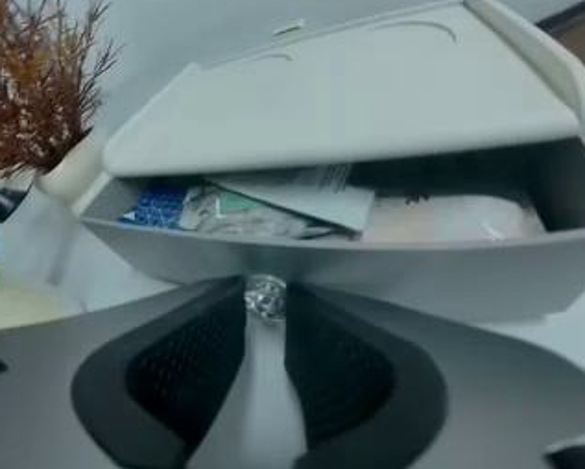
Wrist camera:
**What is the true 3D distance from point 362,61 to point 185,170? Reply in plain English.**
roughly 109 millimetres

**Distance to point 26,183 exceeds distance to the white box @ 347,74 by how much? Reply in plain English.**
Around 310 millimetres deeper.

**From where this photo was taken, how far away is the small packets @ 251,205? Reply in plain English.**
138 millimetres, roughly.

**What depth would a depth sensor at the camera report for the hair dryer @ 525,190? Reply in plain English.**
I don't see any hair dryer in this image.

